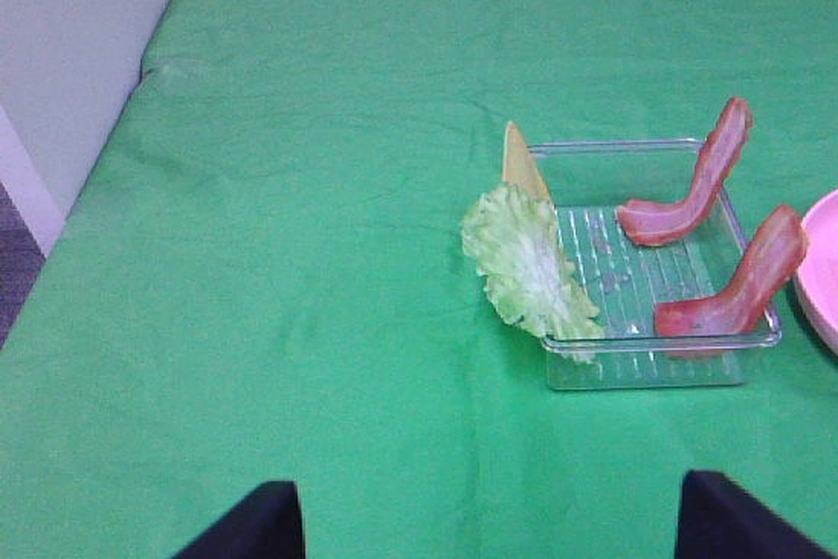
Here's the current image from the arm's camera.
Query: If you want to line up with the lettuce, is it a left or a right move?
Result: Right.
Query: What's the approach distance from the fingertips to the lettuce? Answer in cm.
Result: 30.5 cm.
